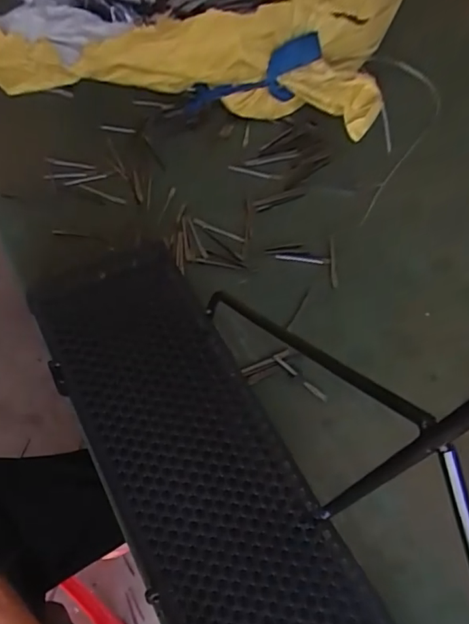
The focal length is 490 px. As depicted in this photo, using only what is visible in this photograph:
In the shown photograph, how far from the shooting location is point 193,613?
1.014ft

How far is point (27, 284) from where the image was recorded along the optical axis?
48.1cm

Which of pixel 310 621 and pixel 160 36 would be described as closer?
pixel 310 621

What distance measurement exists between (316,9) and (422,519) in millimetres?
540

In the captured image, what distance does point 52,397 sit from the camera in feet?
3.492

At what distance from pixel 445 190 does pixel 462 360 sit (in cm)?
21.1

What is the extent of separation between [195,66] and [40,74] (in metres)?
0.198

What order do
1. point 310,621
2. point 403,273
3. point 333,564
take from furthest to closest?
1. point 403,273
2. point 333,564
3. point 310,621

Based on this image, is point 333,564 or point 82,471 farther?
point 82,471

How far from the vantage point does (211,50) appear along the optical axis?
0.626 meters

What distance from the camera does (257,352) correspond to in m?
0.527

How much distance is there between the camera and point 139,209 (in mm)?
620

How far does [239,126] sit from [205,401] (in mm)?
437

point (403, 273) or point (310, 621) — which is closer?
point (310, 621)

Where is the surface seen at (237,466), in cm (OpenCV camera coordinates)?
(0.0, 12.9, 38.6)

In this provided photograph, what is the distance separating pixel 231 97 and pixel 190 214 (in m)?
0.144

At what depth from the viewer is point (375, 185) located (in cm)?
64.2

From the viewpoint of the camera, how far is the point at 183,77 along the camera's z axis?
25.37 inches

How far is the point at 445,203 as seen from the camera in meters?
0.658

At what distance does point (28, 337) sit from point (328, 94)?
82.6cm

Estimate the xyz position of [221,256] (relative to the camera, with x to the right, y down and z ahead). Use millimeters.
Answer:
(-25, -52, 596)

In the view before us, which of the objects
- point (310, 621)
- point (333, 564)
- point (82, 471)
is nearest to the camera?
point (310, 621)

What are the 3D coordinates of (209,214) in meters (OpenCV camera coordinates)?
(-0.044, -0.109, 0.668)
